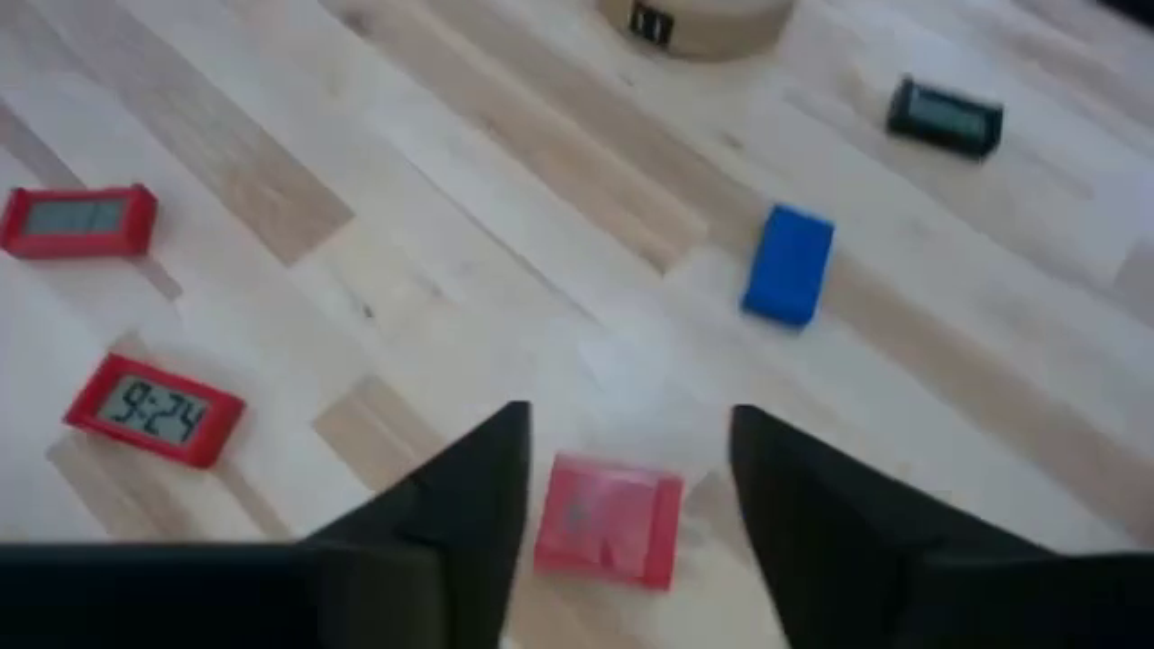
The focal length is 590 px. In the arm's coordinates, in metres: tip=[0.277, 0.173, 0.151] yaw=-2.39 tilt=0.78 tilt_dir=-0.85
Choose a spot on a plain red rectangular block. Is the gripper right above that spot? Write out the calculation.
Plain red rectangular block: at (606, 520)
Going straight down, the gripper lands at: (596, 516)
Gap right in the picture ≈ 0.004 m
Gap up in the picture ≈ -0.001 m
Picture right, in the arm's axes = (cos(yaw), sin(yaw)) = (cos(-2.39), sin(-2.39)) = (-0.731, -0.683)
Picture up, in the arm's axes = (-sin(yaw), cos(yaw)) = (0.683, -0.731)
Move = gap right × picture right + gap up × picture up = 0.004 × (-0.731, -0.683) + (-0.001) × (0.683, -0.731) = (-0.004, -0.002) m
Target = tip + move = (0.277, 0.173) + (-0.004, -0.002) = (0.273, 0.171) m
Distance to move = √((-0.004)² + (-0.002)²) = 0.004 m
Lined up (within 0.02 m)? 0.004 < 0.02, so yes
